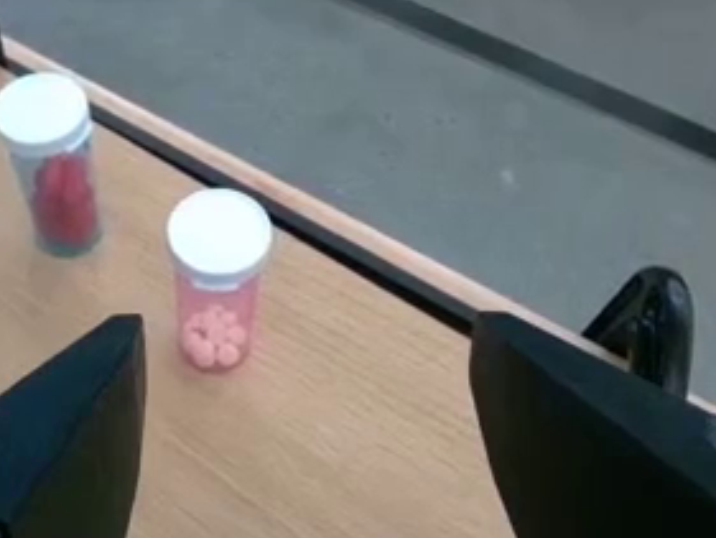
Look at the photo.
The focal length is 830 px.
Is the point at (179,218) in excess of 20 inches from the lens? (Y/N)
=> N
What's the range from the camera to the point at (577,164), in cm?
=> 153.0
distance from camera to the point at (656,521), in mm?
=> 75
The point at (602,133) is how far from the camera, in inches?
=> 62.0
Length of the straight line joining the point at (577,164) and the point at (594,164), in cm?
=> 3.3
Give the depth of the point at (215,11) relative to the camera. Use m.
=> 1.613
